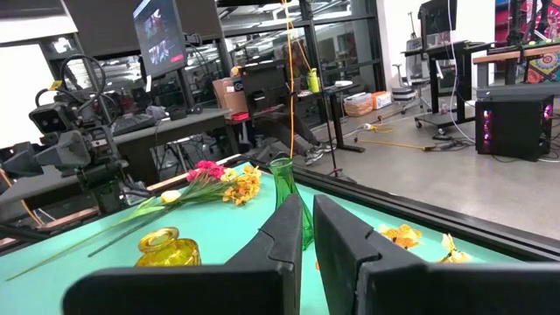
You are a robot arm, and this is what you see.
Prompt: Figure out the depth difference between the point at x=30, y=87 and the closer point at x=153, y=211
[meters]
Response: about 1.87 m

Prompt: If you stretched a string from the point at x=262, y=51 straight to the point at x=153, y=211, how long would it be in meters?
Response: about 3.54 m

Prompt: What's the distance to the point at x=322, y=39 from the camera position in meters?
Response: about 4.75 m

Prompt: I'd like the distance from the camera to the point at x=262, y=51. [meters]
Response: about 3.81 m

